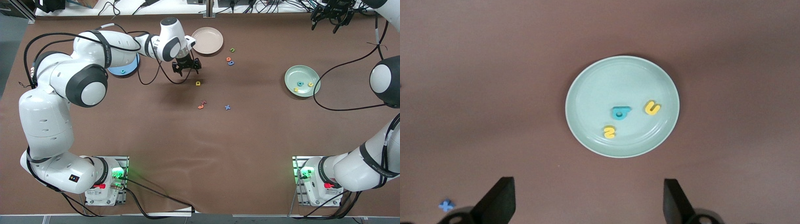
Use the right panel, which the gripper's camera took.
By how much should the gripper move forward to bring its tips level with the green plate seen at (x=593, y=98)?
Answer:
29.2 centimetres
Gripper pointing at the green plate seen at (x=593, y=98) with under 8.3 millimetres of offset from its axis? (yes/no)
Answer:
no
